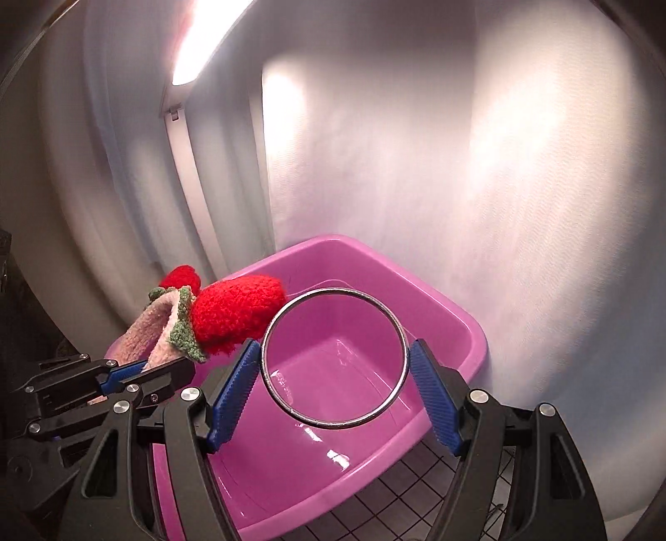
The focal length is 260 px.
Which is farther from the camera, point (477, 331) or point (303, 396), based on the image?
point (303, 396)

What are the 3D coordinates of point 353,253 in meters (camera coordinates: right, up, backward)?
(0.024, 0.035, -0.305)

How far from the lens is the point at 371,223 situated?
0.979 feet

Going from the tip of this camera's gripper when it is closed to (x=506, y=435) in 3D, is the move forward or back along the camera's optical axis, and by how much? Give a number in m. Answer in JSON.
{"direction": "back", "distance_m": 0.073}

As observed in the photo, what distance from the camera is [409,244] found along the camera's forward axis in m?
0.27

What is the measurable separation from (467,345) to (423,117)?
20.3cm

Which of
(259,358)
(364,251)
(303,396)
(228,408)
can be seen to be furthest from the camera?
(303,396)

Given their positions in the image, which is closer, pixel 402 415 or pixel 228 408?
pixel 228 408

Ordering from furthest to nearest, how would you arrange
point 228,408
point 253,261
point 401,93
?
point 253,261, point 401,93, point 228,408

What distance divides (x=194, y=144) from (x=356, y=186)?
274mm

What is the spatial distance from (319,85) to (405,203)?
0.501ft

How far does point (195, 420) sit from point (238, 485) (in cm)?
29.0

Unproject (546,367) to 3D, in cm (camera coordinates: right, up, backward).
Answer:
(14.9, -5.9, -12.6)

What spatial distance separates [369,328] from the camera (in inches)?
13.45

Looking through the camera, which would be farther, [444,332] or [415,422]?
[444,332]

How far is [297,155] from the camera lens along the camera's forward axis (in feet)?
0.81

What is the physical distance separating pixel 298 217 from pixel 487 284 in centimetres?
22.4

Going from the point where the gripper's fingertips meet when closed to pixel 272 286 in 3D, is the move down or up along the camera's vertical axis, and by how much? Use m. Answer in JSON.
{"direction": "up", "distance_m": 0.034}

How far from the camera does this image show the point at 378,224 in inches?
11.47

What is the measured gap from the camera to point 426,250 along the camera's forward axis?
0.25m

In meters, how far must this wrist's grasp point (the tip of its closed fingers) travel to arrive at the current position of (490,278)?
0.13

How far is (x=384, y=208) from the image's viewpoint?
275mm

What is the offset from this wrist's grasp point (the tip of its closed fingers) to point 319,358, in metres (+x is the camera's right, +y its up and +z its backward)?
(-0.024, -0.082, -0.261)

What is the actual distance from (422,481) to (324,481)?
0.12 meters

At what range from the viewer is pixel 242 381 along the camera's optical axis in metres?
0.09

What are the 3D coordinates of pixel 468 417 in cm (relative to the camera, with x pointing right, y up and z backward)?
(4.2, -4.2, -6.4)

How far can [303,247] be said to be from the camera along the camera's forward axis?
32.3 centimetres
